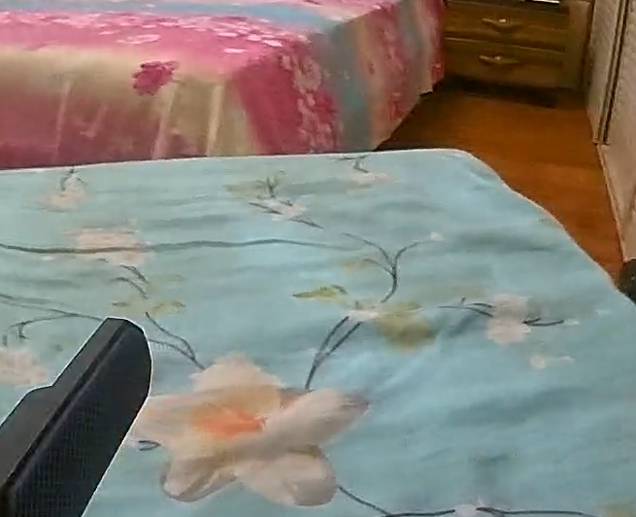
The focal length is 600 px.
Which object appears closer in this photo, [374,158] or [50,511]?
[50,511]

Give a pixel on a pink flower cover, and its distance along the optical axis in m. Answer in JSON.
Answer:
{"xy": [136, 67], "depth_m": 0.822}

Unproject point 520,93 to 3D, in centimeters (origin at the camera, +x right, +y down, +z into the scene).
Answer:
(79.8, -63.8, 225.4)

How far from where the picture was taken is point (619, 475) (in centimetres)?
23.6

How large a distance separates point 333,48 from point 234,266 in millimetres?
829

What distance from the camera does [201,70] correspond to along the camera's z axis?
79.9 cm

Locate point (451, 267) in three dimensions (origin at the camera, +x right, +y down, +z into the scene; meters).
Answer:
(0.084, 0.007, 0.382)

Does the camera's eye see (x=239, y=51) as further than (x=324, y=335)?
Yes

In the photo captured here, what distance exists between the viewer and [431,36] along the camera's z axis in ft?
6.495

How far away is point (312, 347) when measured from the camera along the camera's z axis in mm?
314

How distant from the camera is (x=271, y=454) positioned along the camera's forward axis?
252 mm

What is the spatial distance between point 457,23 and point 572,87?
573 mm

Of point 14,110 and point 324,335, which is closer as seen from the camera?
point 324,335

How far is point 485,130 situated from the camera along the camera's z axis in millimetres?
1928

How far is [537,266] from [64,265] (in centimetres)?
30.7

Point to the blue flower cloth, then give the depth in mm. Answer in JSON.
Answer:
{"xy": [291, 359], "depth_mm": 307}

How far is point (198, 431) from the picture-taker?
0.261 m

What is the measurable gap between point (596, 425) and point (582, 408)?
0.042 ft

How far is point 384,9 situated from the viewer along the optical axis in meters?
1.442
